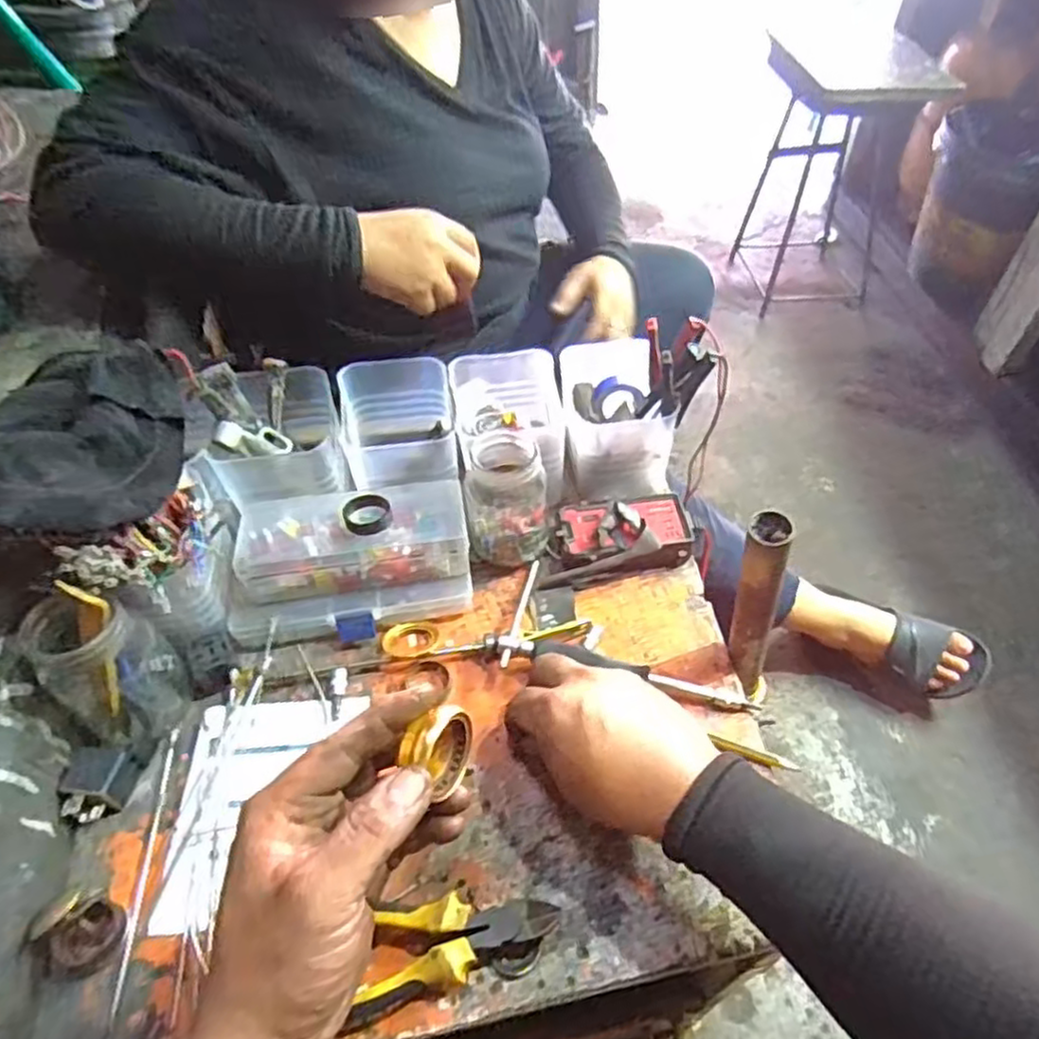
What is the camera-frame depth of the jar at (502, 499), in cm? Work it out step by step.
Edge pixels: (497, 429), (514, 569)
True size parallel to the image plane ≈ 11.1 cm
Size in the image = √((514 − 497)² + (569 − 429)²) = 141 px
Focal length ≈ 730 px
Distance = focal length × true size / size in the image = 730 × 11.1 / 141 = 57.5 cm
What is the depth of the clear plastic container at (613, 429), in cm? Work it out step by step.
Edge pixels: (616, 339), (616, 500)
True size parallel to the image plane ≈ 14.3 cm
Size in the image = 500 − 339 = 161 px
Distance = focal length × true size / size in the image = 730 × 14.3 / 161 = 64.8 cm
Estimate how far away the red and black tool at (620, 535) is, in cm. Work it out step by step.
Edge pixels: (550, 548), (693, 529)
True size parallel to the image plane ≈ 11.9 cm
Size in the image = √((693 − 550)² + (548 − 529)²) = 144 px
Distance = focal length × true size / size in the image = 730 × 11.9 / 144 = 60.3 cm
